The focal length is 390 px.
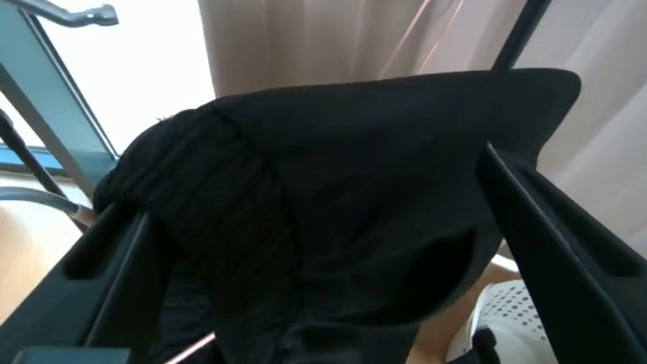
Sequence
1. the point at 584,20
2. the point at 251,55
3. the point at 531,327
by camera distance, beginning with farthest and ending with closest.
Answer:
the point at 531,327, the point at 251,55, the point at 584,20

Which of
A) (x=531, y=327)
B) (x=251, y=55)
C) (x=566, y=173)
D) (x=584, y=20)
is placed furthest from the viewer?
(x=531, y=327)

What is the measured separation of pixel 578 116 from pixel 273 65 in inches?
23.77

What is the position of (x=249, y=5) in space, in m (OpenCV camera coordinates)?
(-0.125, -0.299, 0.643)

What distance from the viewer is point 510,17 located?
60.8 cm

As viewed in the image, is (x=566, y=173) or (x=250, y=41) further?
(x=566, y=173)

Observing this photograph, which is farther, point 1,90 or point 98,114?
point 98,114

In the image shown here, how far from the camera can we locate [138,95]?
3.775 ft

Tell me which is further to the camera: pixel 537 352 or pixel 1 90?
pixel 537 352

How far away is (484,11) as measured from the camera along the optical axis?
597 millimetres

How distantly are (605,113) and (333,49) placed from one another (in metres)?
0.535

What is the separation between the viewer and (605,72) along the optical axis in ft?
2.219

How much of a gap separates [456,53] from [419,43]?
6.6cm

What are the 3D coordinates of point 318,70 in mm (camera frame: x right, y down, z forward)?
(-9, -216, 745)

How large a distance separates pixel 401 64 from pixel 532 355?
1.019 metres

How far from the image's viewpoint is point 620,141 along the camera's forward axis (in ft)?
2.640

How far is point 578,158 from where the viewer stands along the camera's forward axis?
2.815 ft

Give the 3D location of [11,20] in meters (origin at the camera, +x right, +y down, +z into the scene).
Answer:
(-0.746, -0.385, 0.879)

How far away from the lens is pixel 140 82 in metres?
1.098

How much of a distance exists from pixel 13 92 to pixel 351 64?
0.871 meters

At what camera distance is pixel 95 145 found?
1.316 metres

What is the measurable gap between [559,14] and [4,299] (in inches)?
63.84

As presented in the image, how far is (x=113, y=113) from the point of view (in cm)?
123.2
